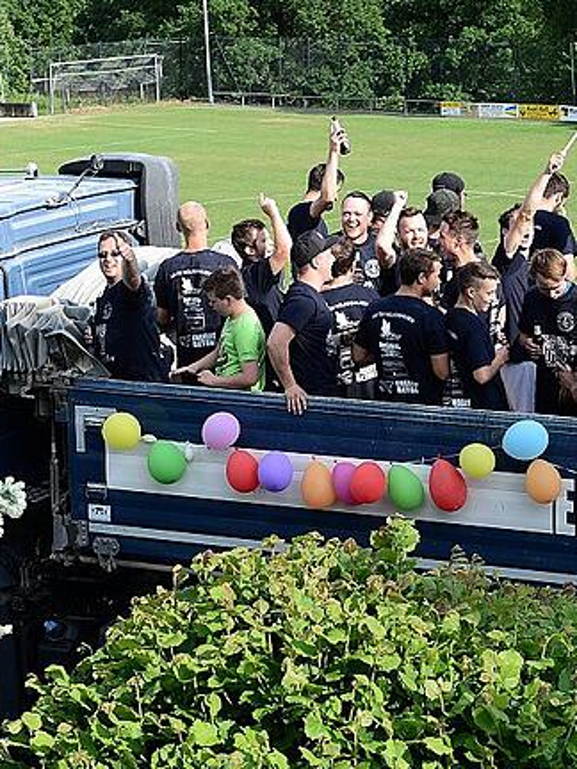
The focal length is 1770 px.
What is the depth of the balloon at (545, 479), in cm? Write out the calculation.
Edges: (542, 459), (542, 504)
Actual size ≈ 19.5 cm
Size in pixels = 504 - 459 = 45 px
Distance from the camera = focal length * actual size / size in pixels = 1770 * 19.5 / 45 = 767.0 cm
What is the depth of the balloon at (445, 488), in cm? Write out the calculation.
Edges: (447, 460), (447, 513)
Actual size ≈ 23.4 cm
Size in pixels = 513 - 460 = 53 px
Distance from the camera = focal length * actual size / size in pixels = 1770 * 23.4 / 53 = 781.5 cm
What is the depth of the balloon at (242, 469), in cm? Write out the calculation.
Edges: (242, 449), (242, 493)
Actual size ≈ 20.6 cm
Size in pixels = 493 - 449 = 44 px
Distance from the camera = focal length * actual size / size in pixels = 1770 * 20.6 / 44 = 828.7 cm
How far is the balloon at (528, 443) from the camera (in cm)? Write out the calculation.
Edges: (501, 440), (549, 440)
Actual size ≈ 21.1 cm
Size in pixels = 549 - 501 = 48 px
Distance from the camera = focal length * actual size / size in pixels = 1770 * 21.1 / 48 = 778.1 cm
